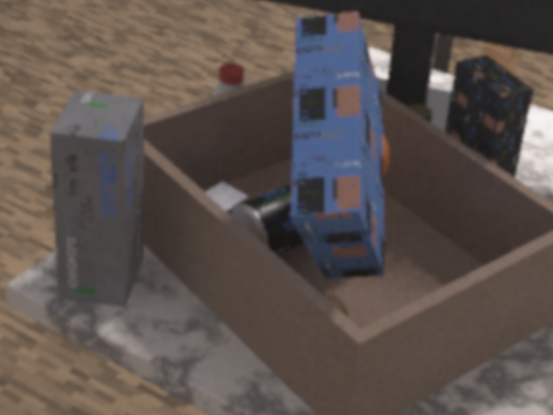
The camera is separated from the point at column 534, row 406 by 1.06m.
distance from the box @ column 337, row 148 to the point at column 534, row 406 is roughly 0.32m
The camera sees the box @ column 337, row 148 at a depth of 0.97m.
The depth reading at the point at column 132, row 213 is 1.11m.
